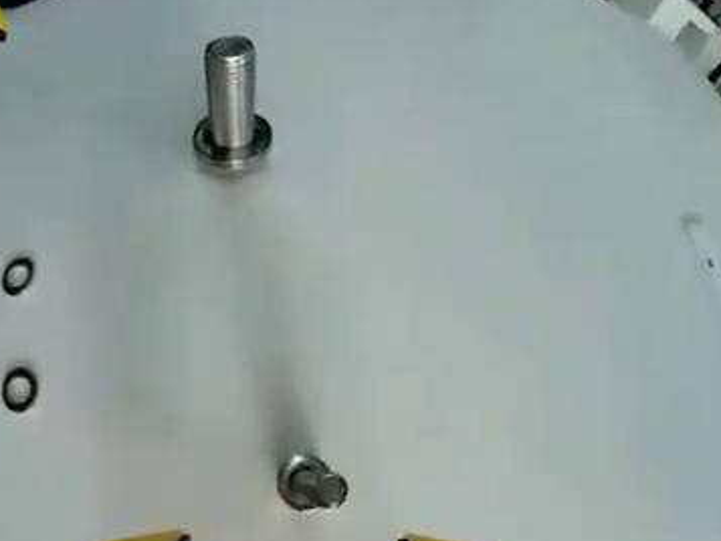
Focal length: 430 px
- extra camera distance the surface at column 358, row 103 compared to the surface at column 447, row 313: 4.9 cm
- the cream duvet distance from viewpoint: not in view
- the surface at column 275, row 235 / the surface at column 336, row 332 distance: 4.9 cm
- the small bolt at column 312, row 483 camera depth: 12.9 cm
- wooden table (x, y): no wooden table in view
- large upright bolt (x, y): column 231, row 99
